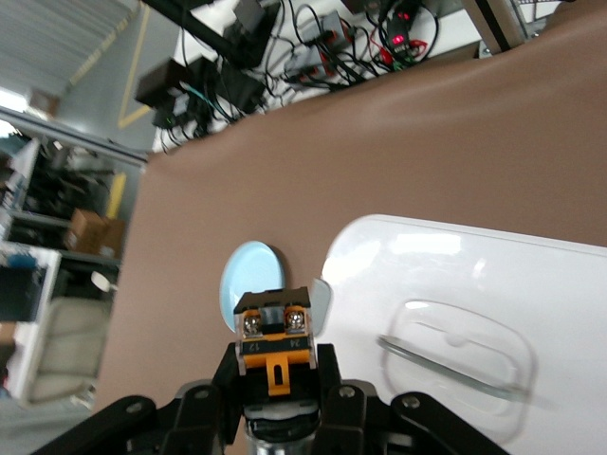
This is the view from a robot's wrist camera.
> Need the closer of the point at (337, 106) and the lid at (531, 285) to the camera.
the lid at (531, 285)
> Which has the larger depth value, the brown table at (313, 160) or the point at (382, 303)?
the brown table at (313, 160)
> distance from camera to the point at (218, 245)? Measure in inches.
33.5 inches
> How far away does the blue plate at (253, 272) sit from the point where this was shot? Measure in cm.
72.9 centimeters
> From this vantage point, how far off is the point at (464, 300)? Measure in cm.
31.0 centimeters
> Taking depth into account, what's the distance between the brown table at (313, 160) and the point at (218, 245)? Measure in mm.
315 millimeters
